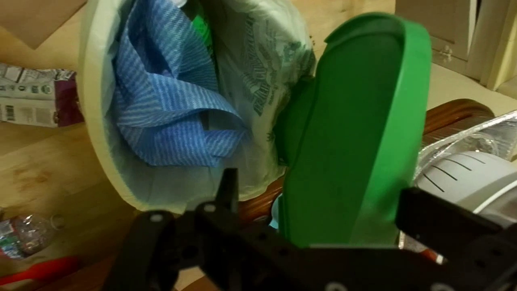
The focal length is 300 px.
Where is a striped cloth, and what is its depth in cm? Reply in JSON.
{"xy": [192, 142], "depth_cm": 36.1}
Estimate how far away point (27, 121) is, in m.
0.402
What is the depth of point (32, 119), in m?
0.401
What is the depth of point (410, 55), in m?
0.146
